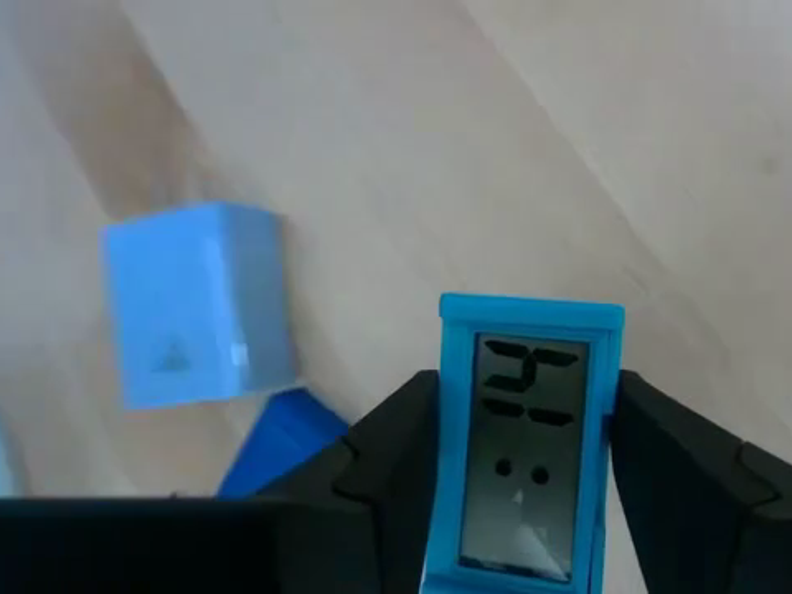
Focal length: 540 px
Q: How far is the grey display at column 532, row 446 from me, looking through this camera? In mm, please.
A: 99 mm
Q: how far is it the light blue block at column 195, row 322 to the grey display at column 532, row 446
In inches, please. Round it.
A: 4 in
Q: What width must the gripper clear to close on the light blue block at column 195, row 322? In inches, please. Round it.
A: 2 in
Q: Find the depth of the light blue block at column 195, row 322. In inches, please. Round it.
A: 6 in
